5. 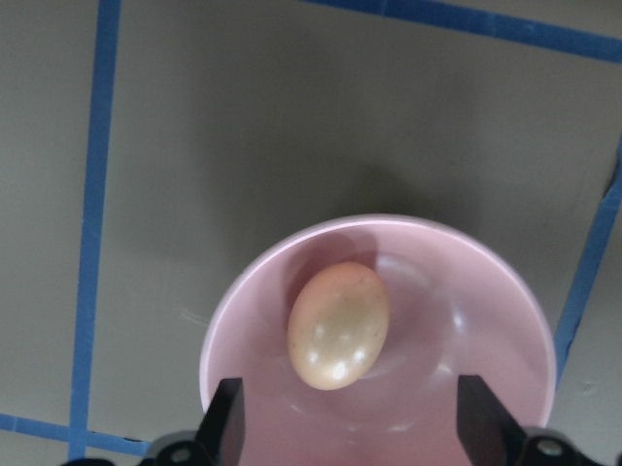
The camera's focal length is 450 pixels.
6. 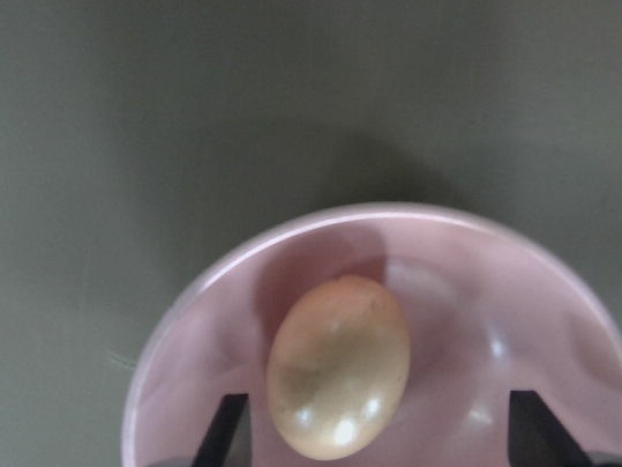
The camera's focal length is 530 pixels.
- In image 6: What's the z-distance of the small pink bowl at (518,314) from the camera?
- 6 inches
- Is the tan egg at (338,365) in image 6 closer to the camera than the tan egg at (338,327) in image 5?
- Yes
